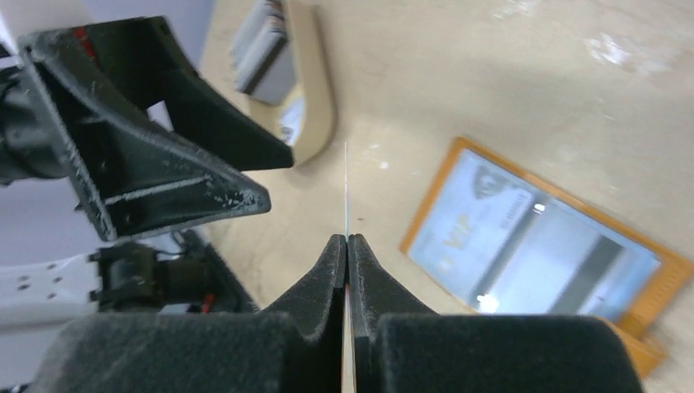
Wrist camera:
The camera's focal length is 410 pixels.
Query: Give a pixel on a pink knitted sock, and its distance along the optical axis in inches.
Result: This image doesn't seem to have a pink knitted sock in it.
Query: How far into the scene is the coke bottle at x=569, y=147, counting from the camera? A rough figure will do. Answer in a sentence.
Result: This photo doesn't show any coke bottle.
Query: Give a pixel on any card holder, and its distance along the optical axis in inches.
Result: x=668, y=272, 8 inches
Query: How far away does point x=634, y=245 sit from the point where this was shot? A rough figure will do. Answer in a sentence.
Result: It's about 8 inches away.
